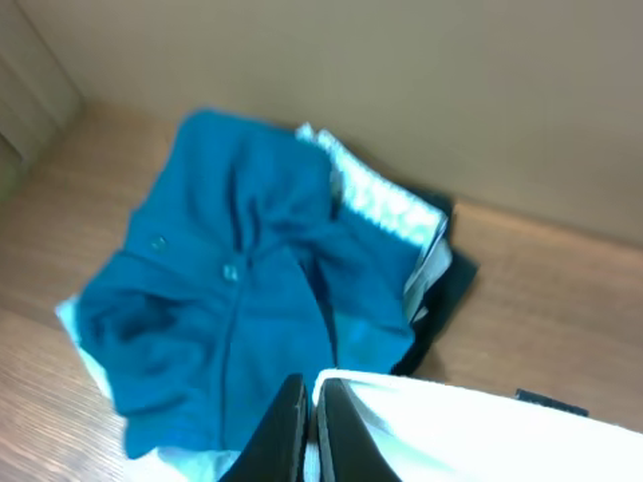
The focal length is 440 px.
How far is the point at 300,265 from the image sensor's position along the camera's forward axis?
298mm

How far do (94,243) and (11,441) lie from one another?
0.197 m

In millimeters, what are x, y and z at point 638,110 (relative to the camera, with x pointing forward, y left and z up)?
(294, -215, 89)

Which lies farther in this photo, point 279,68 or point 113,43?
point 113,43

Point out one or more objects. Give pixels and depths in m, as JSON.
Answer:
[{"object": "crumpled blue garment", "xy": [223, 280], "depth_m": 0.329}]

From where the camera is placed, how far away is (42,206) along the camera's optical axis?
0.493m

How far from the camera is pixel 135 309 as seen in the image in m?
0.300

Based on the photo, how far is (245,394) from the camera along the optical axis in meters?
0.256

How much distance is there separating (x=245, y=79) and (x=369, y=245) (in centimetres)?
21.8

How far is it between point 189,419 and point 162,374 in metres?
0.037

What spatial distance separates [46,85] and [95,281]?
342mm

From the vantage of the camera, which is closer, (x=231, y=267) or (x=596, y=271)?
(x=231, y=267)

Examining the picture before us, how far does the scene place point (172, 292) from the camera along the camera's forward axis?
321mm

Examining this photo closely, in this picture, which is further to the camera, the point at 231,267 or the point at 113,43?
the point at 113,43

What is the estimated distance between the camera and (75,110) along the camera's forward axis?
0.568 m

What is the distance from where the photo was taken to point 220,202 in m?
0.344

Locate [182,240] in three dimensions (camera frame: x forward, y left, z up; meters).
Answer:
(0.335, 0.108, 0.001)

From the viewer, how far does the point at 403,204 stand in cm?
33.9
